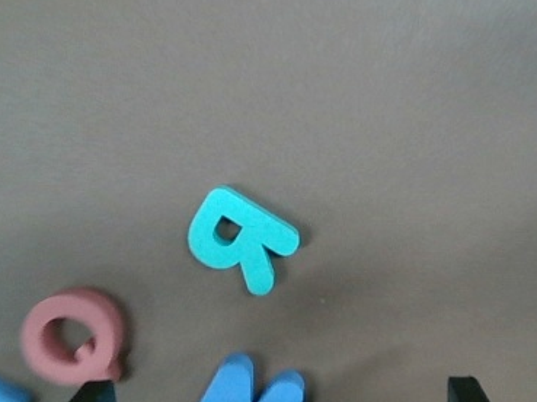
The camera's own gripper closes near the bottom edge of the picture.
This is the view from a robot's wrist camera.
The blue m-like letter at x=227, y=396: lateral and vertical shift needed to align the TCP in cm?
To line the gripper up with the blue m-like letter at x=227, y=396, it should move 2.0 centimeters left and 1.6 centimeters down.
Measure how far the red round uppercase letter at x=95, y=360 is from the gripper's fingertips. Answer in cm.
From the fingertips, the distance to the red round uppercase letter at x=95, y=360 comes to 7.2 centimeters.
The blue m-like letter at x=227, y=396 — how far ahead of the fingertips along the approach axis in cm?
Projected onto the approach axis, the distance from the fingertips to the blue m-like letter at x=227, y=396 comes to 2.4 centimeters.
